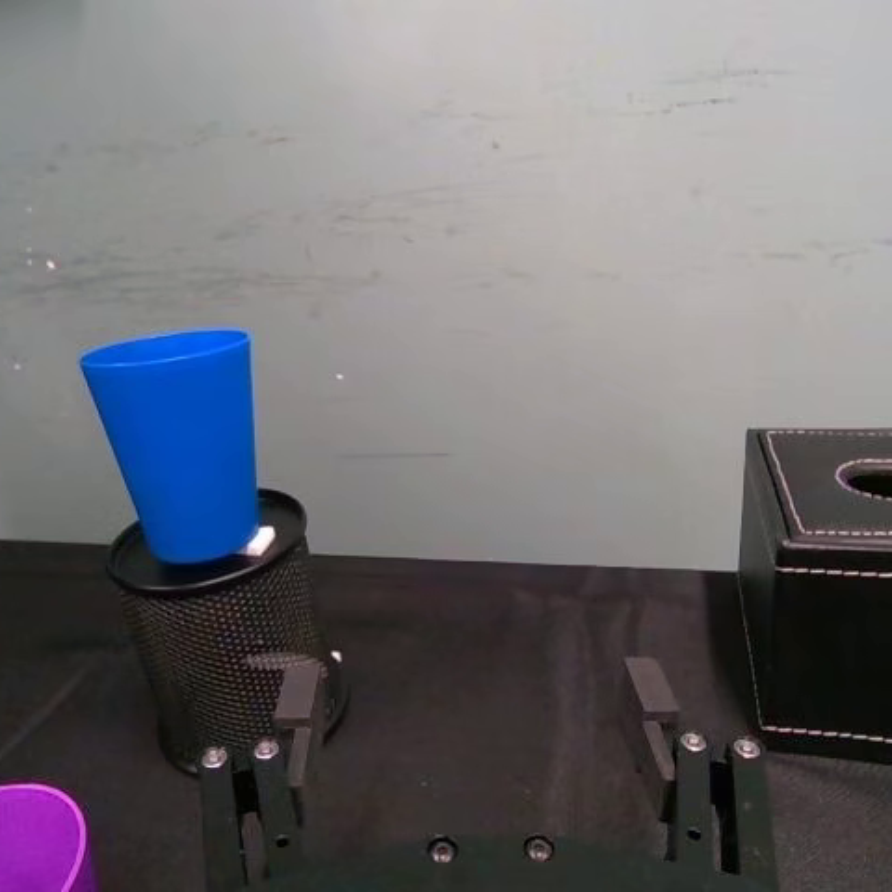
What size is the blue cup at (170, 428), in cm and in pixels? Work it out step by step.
Real size: about 9.4 cm
Endpoints: (164, 335), (180, 561)
Apparent size = sqrt((180 - 164)^2 + (561 - 335)^2) = 227 px
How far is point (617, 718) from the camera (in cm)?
31.6
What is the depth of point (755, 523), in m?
0.337
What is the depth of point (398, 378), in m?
0.755
